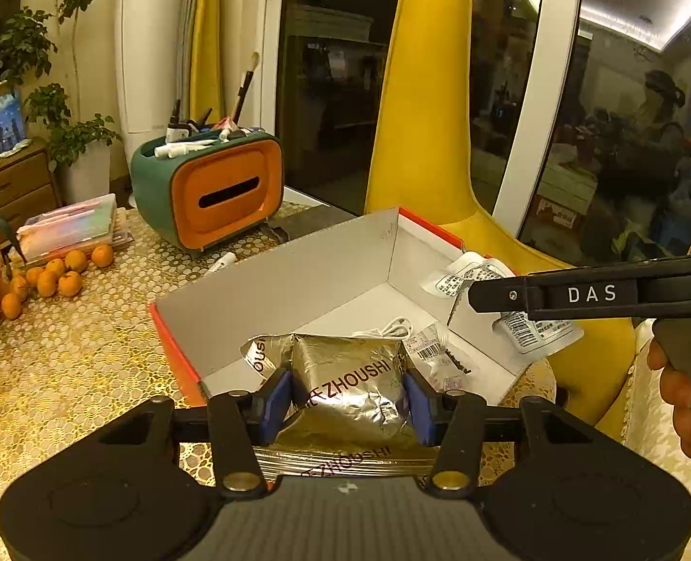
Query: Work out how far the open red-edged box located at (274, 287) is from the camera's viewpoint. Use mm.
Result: Looking through the camera, the open red-edged box located at (274, 287) is about 321 millimetres away.
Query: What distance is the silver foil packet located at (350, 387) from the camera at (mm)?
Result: The silver foil packet located at (350, 387) is at a depth of 129 millimetres.
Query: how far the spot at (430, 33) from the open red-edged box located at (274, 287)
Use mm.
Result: In the real scene, the spot at (430, 33) and the open red-edged box located at (274, 287) are separated by 422 millimetres, point to point.
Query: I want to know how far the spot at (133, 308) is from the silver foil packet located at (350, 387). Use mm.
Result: The actual distance between the spot at (133, 308) and the silver foil packet located at (350, 387) is close to 359 millimetres.
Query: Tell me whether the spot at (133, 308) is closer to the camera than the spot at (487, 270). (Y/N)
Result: N
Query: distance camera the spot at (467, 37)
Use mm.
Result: The spot at (467, 37) has a depth from the camera of 430 millimetres.
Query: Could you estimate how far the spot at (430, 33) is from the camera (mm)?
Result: The spot at (430, 33) is at a depth of 419 millimetres.
